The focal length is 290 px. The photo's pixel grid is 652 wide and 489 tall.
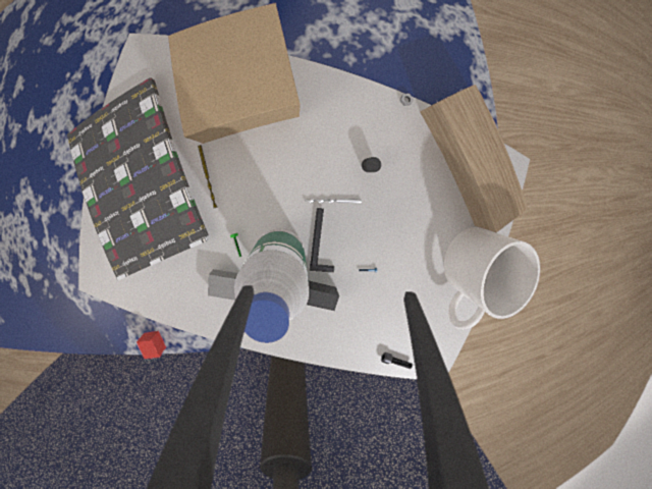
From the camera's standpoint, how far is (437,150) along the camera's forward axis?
320 millimetres

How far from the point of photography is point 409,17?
0.278 metres

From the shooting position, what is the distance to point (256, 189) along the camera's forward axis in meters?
0.311

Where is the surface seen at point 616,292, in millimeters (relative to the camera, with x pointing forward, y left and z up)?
(1410, -2189, -364)

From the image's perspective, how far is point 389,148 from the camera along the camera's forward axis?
0.315 meters

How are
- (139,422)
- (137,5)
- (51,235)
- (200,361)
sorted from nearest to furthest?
(137,5)
(51,235)
(139,422)
(200,361)

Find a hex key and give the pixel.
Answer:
(316, 245)

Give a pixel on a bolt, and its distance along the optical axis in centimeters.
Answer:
(236, 243), 31.6 centimeters

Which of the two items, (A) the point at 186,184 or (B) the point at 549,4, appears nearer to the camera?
(A) the point at 186,184

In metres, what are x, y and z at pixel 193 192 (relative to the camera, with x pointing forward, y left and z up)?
(0.304, 0.150, 0.059)

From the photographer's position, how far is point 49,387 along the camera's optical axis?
2.141 ft

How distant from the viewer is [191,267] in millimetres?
323

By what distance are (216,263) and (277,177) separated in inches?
4.78

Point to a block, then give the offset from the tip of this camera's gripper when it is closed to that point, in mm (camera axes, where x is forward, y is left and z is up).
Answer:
(322, 295), offset (171, 5, -32)

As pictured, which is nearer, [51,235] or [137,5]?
[137,5]

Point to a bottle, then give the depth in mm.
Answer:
[274,282], 193 mm

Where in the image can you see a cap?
[371,164]

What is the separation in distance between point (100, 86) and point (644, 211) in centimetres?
294.8

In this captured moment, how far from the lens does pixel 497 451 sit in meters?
1.621

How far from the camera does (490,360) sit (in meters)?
1.345

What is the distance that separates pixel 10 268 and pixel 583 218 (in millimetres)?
2223

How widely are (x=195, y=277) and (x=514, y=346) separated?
1683 mm
